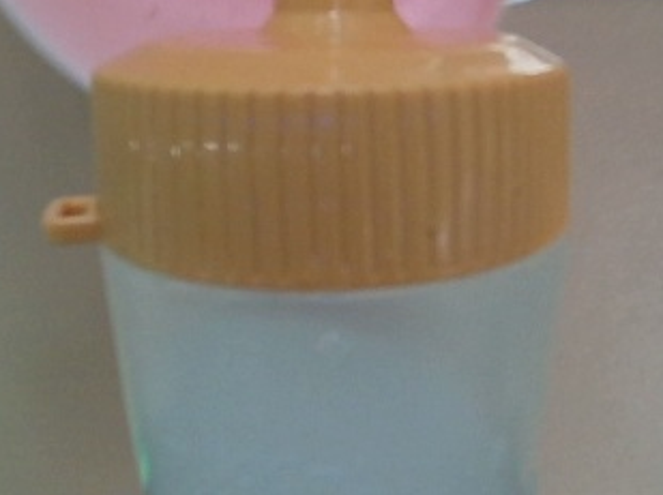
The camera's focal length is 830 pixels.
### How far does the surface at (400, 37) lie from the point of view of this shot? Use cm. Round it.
11

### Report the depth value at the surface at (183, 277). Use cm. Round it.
9

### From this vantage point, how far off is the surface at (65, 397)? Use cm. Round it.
36

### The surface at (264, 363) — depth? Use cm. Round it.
9

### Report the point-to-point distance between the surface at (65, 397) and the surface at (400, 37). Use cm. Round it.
29

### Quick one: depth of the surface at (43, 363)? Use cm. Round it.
35

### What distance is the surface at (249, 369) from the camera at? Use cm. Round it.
9

